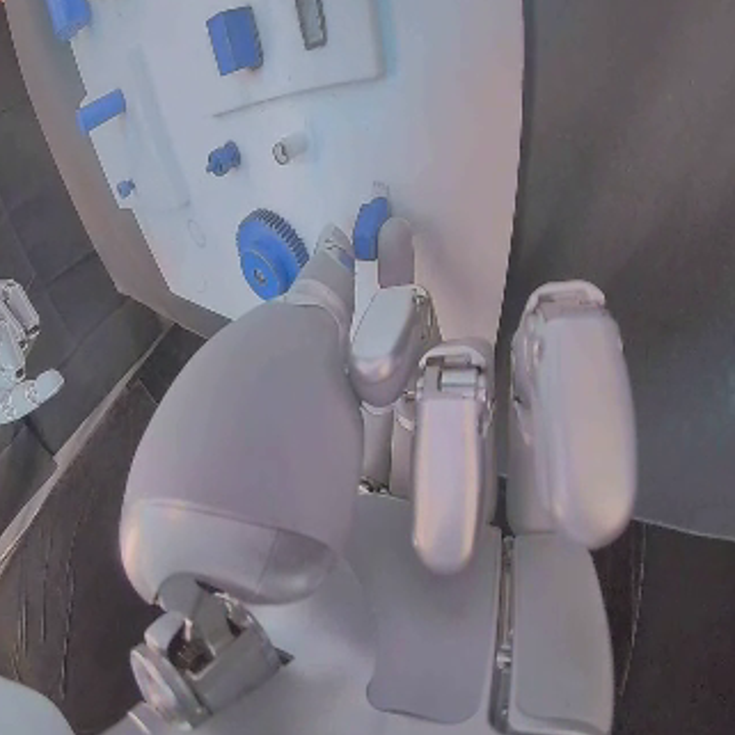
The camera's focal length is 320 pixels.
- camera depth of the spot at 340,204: 15.0 cm
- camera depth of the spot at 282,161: 12.8 cm
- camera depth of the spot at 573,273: 12.0 cm
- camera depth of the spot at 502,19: 7.0 cm
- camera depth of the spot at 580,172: 9.4 cm
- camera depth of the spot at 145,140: 17.0 cm
